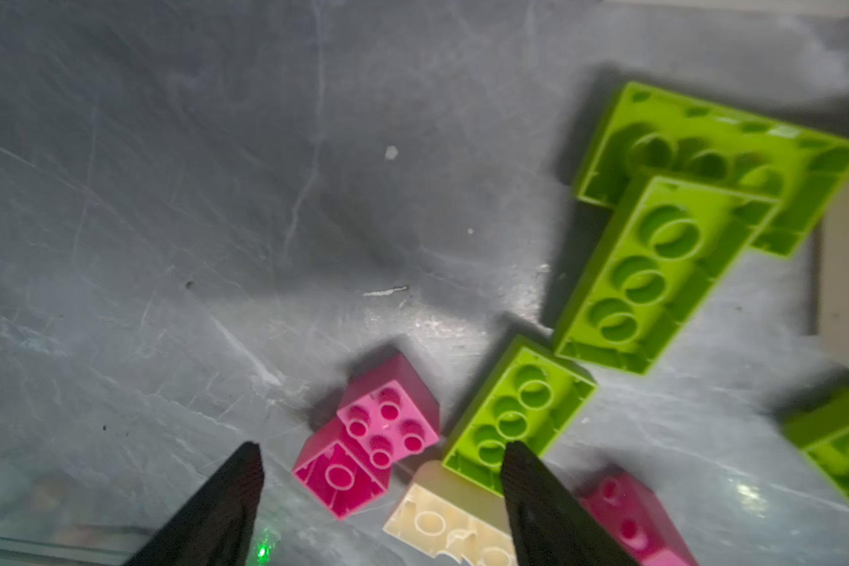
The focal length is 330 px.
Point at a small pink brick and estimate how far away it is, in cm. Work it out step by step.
Pixel: (336, 472)
Edges: (309, 437), (371, 500)
Size in the image = √((371 − 309)² + (500 − 437)²) = 88 px
Actual size ≈ 3.8 cm
Distance from the camera = focal length × actual size / size in the image = 330 × 3.8 / 88 = 14.2 cm
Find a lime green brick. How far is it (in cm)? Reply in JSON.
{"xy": [534, 391], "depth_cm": 13.0}
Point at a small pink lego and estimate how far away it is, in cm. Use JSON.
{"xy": [389, 412], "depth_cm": 13.3}
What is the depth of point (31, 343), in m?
0.183
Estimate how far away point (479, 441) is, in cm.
13.9
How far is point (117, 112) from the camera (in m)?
0.134
